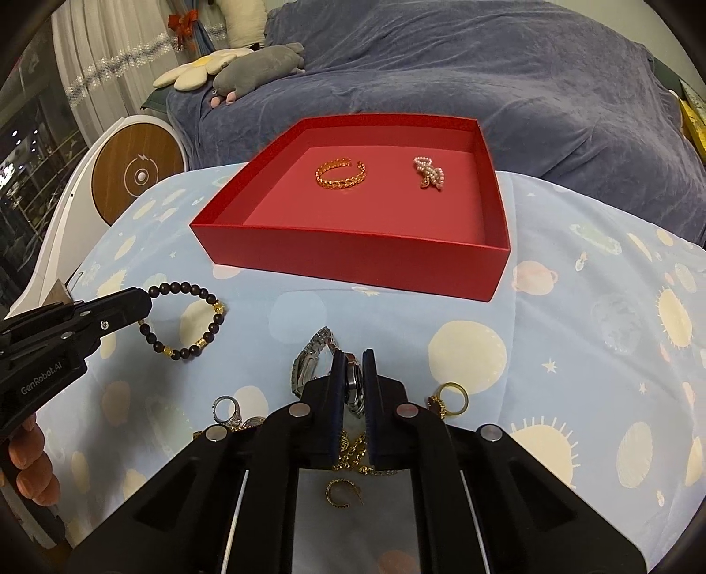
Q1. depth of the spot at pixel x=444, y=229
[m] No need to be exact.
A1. 0.22 metres

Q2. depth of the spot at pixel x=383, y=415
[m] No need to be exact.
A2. 0.07 metres

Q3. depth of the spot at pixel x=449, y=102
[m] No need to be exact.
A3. 0.56 metres

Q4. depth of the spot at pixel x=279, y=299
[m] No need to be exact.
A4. 0.20 metres

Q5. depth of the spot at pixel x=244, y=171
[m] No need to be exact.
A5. 0.25 metres

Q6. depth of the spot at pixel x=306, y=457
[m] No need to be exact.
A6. 0.06 metres

